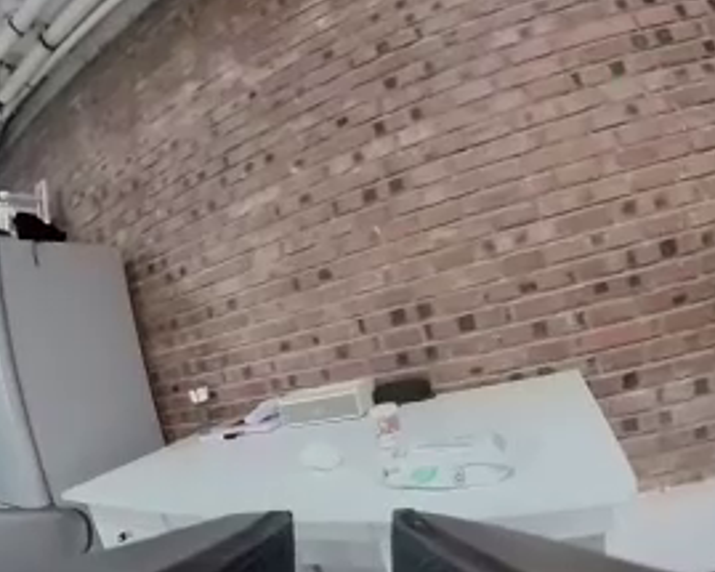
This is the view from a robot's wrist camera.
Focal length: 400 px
depth order the point at [150, 126] vs the pack at pixel [442, 474] - farther ... point at [150, 126]
lens-to-point at [144, 293] distance (m) ... 1.474
camera depth of the point at [548, 504] (m) ... 0.384
deeper of the point at [89, 198] and the point at [610, 450] ... point at [89, 198]
the point at [408, 482] or the point at [267, 347] nearer camera ... point at [408, 482]
